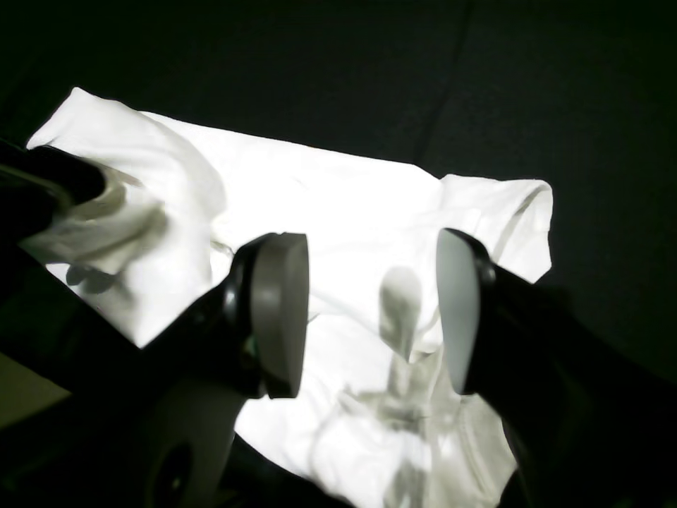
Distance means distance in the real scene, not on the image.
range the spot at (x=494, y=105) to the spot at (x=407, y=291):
0.166 meters
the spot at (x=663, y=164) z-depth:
0.255 meters
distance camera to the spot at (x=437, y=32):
0.329 meters
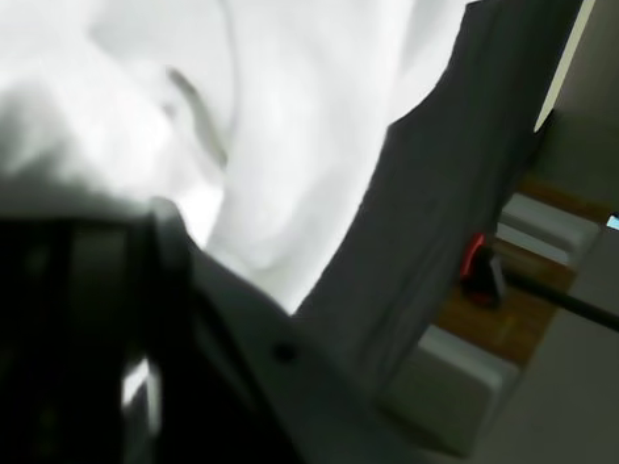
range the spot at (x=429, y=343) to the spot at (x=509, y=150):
1.262 meters
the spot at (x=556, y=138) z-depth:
0.830 meters
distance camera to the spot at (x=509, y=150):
0.693 meters
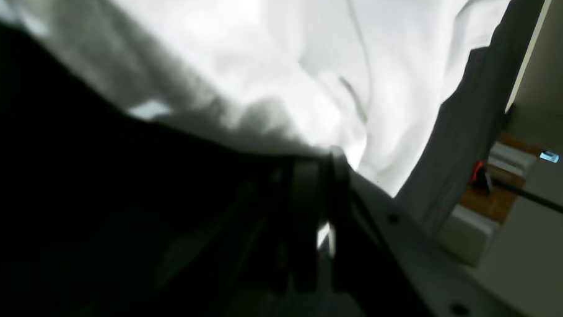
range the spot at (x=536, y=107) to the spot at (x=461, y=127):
0.403 meters
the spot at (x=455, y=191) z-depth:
0.569 meters
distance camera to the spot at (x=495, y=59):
0.374 meters
